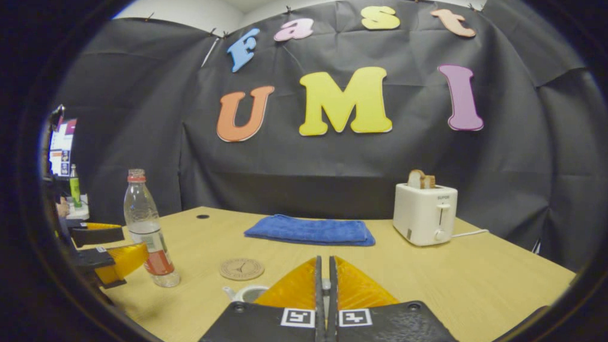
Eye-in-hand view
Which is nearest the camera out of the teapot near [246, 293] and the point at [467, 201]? teapot near [246, 293]
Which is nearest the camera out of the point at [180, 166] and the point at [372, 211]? point at [372, 211]
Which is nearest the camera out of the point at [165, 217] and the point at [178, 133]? point at [165, 217]
